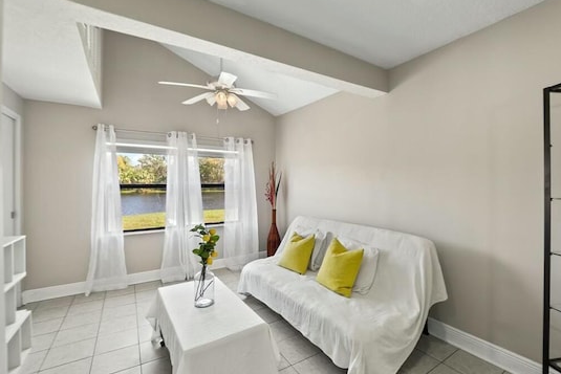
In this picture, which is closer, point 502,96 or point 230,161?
point 502,96

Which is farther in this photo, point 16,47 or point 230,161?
point 230,161

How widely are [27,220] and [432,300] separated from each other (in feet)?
14.6

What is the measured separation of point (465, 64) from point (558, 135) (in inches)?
35.8

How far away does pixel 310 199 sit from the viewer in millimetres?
3982

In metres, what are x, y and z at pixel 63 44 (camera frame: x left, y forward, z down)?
(1.55, 1.98, -1.02)

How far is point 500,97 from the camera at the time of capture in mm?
1928

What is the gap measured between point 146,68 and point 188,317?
11.7ft

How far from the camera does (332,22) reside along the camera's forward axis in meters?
2.05

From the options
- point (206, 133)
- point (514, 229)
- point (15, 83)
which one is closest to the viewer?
point (514, 229)

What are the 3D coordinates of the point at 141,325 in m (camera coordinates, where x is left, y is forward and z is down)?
(1.39, 2.62, 1.40)

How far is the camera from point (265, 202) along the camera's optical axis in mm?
4853

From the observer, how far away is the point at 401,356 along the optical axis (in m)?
1.79

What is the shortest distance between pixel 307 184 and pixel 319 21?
239 centimetres

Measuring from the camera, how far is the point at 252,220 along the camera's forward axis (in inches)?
180

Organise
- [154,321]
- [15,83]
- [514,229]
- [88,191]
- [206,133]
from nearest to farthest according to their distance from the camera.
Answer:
1. [514,229]
2. [154,321]
3. [15,83]
4. [88,191]
5. [206,133]

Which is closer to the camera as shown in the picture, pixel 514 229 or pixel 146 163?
pixel 514 229

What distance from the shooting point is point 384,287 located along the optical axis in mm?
2236

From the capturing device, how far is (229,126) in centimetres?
445

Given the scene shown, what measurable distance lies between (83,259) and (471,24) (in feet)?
16.0

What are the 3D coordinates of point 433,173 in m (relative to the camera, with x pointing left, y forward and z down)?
(-1.45, 2.35, -0.12)

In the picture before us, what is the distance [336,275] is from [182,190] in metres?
2.67

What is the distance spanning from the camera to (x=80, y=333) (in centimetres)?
249
